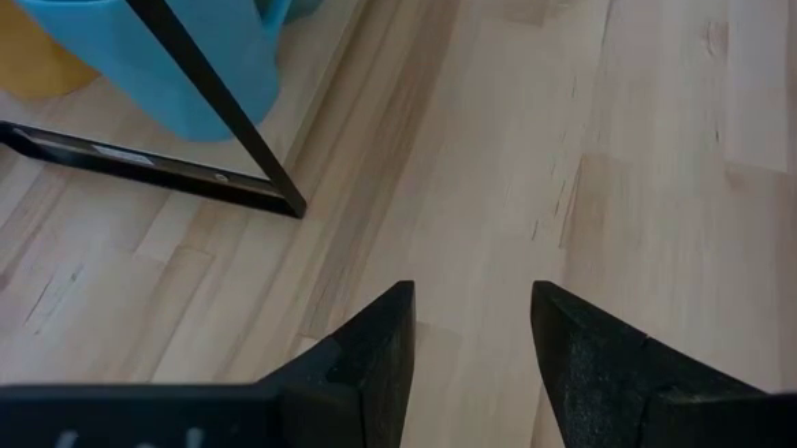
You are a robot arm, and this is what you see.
Moving the handle at x=280, y=3 and the blue mug at x=77, y=6 only sideways so that one eclipses the other as seen from the camera, which gets eclipsed, the handle at x=280, y=3 or the blue mug at x=77, y=6?
Answer:
the handle
Reading the scene left to right like a line of text, which comes first, the blue mug at x=77, y=6 or the handle at x=280, y=3?
Answer:
the blue mug
In top-left-origin pixel coordinates, is the y of the orange mug at x=44, y=73 minus the y of the handle at x=280, y=3 negative or positive?
Answer:
positive
Which vertical edge of the picture, left or right, is nearest to the blue mug at x=77, y=6?
Answer:
left
Measuring each object's horizontal distance from the right edge of the image, which is farther, the orange mug at x=44, y=73 or the handle at x=280, y=3?
Answer:
the orange mug
Is `depth(the blue mug at x=77, y=6) - depth(the orange mug at x=44, y=73)` positive or negative?
Answer:
negative
